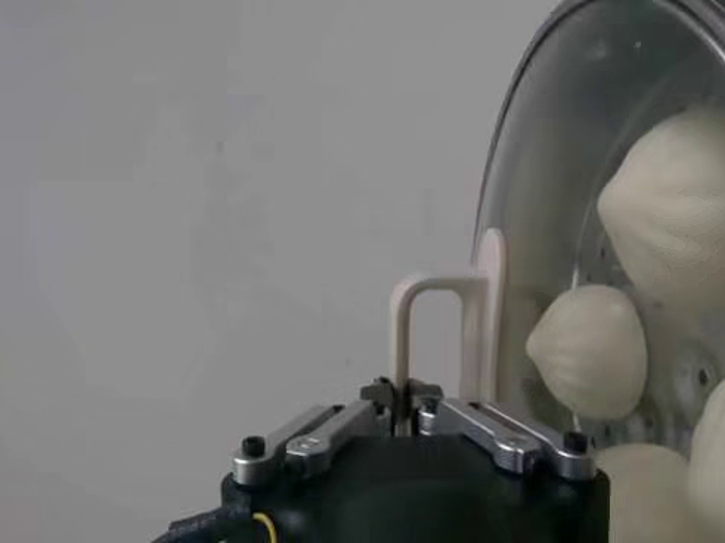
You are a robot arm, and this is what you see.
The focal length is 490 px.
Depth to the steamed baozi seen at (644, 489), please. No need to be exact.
20 centimetres
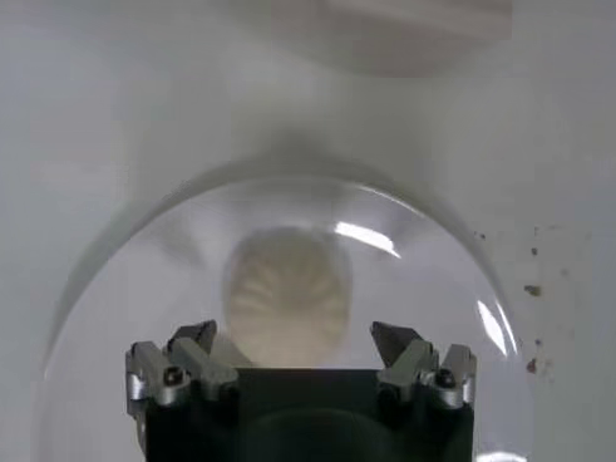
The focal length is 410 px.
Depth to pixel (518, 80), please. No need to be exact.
33 centimetres
